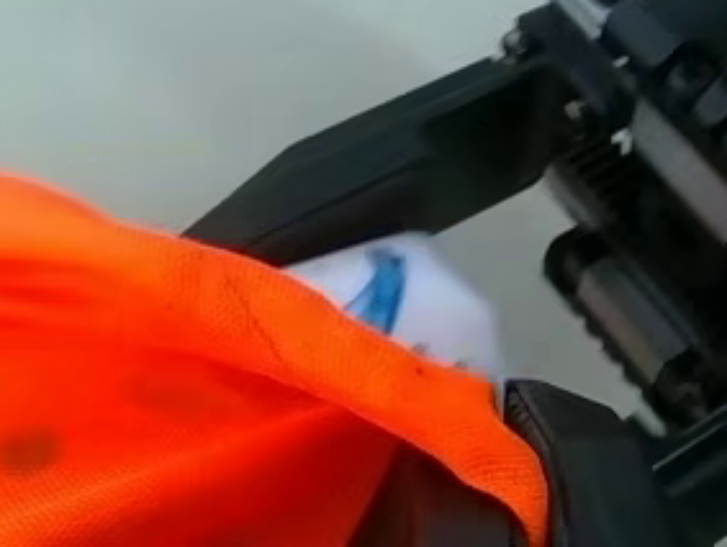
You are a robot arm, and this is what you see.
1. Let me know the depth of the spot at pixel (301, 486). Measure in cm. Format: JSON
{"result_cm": 10.0}
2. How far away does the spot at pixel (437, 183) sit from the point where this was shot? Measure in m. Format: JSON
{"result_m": 0.133}
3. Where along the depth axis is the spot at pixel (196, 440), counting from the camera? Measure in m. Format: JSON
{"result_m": 0.097}
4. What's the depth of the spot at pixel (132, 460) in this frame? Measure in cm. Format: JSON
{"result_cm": 9.6}
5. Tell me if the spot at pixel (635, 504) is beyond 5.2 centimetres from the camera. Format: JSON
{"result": true}
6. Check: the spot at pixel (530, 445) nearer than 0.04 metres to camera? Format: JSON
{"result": false}
